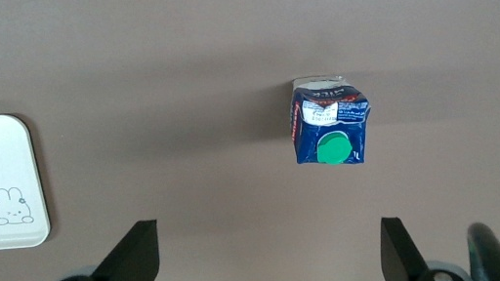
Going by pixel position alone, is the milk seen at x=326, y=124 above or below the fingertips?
Above

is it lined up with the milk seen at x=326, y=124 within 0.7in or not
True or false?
False

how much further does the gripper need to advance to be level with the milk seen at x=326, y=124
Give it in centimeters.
Approximately 19.7cm

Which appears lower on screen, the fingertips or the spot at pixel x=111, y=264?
The spot at pixel x=111, y=264

